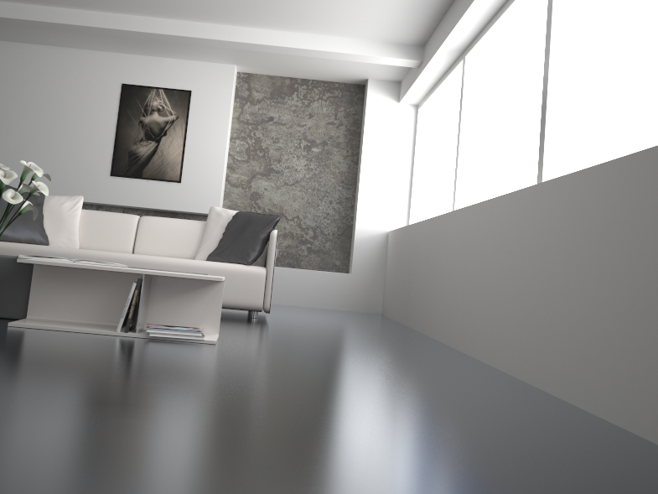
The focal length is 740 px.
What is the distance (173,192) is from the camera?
7.74 m

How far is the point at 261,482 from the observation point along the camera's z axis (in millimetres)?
1400

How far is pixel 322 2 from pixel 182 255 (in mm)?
2302

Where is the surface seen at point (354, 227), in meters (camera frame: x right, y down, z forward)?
(0.28, -0.21, 7.89)

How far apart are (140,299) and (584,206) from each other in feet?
6.73

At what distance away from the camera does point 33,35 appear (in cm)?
736

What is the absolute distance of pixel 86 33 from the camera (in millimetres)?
7133

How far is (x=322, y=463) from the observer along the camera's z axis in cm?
158

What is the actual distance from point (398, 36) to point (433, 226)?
6.28ft

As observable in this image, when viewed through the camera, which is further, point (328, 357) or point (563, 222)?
point (328, 357)

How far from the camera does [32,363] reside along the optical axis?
2.47m

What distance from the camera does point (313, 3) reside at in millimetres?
5762

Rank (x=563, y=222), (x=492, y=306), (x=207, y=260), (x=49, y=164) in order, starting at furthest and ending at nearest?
(x=49, y=164)
(x=207, y=260)
(x=492, y=306)
(x=563, y=222)

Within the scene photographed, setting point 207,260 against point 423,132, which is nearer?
point 207,260

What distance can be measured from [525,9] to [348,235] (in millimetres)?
3725

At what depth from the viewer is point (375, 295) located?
7.85 meters

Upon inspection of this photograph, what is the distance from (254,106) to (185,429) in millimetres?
6658

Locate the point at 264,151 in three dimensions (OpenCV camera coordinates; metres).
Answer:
(-0.71, -1.06, 8.09)

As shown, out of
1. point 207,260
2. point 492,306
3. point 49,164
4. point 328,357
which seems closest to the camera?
point 328,357

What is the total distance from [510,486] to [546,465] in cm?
26

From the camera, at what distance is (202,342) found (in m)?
3.54

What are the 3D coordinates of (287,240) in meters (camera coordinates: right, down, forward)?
(-0.45, -0.08, 8.08)

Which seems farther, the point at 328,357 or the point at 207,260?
the point at 207,260
